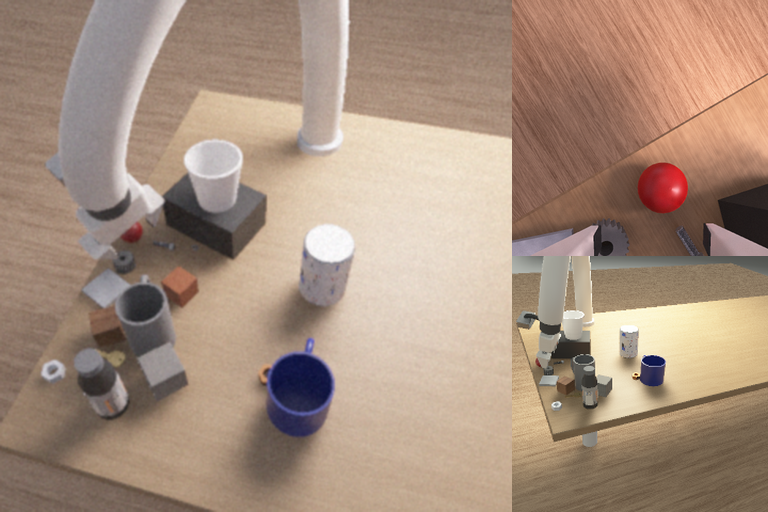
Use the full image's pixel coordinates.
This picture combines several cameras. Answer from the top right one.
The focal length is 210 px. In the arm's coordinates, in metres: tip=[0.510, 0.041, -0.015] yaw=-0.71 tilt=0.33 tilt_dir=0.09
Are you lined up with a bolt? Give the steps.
Bolt: at (690, 248)
Spot straight below the gripper: (643, 223)
Offset right in the image ~ 0.040 m
Offset up in the image ~ -0.021 m
Image right, in the arm's axes = (cos(yaw), sin(yaw)) = (cos(-0.71), sin(-0.71)) = (0.758, -0.652)
Image up, in the arm's axes = (-sin(yaw), cos(yaw)) = (0.652, 0.758)
Move = offset right * image right + offset up * image up = 0.040 * (0.758, -0.652) + (-0.021) * (0.652, 0.758) = (0.017, -0.042) m
Goal = tip + move = (0.510, 0.041) + (0.017, -0.042) = (0.527, -0.001) m
Length of the move = sqrt(0.017**2 + (-0.042)**2) = 0.045 m
Lined up (within 0.02 m)? 0.045 >= 0.02, so no
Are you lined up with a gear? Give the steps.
Gear: at (608, 252)
Spot straight below the gripper: (643, 223)
Offset right in the image ~ -0.029 m
Offset up in the image ~ -0.016 m
Image right, in the arm's axes = (cos(yaw), sin(yaw)) = (cos(-0.71), sin(-0.71)) = (0.758, -0.652)
Image up, in the arm's axes = (-sin(yaw), cos(yaw)) = (0.652, 0.758)
Move = offset right * image right + offset up * image up = -0.029 * (0.758, -0.652) + (-0.016) * (0.652, 0.758) = (-0.032, 0.007) m
Goal = tip + move = (0.510, 0.041) + (-0.032, 0.007) = (0.478, 0.048) m
Length of the move = sqrt((-0.032)**2 + 0.007**2) = 0.033 m
Lined up (within 0.02 m)? 0.033 >= 0.02, so no
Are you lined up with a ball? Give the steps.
Ball: at (662, 187)
Spot straight below the gripper: (643, 223)
Offset right in the image ~ 0.006 m
Offset up in the image ~ 0.031 m
Image right, in the arm's axes = (cos(yaw), sin(yaw)) = (cos(-0.71), sin(-0.71)) = (0.758, -0.652)
Image up, in the arm's axes = (-sin(yaw), cos(yaw)) = (0.652, 0.758)
Move = offset right * image right + offset up * image up = 0.006 * (0.758, -0.652) + 0.031 * (0.652, 0.758) = (0.025, 0.020) m
Goal = tip + move = (0.510, 0.041) + (0.025, 0.020) = (0.535, 0.061) m
Length of the move = sqrt(0.025**2 + 0.020**2) = 0.032 m
Lined up (within 0.02 m)? 0.032 >= 0.02, so no
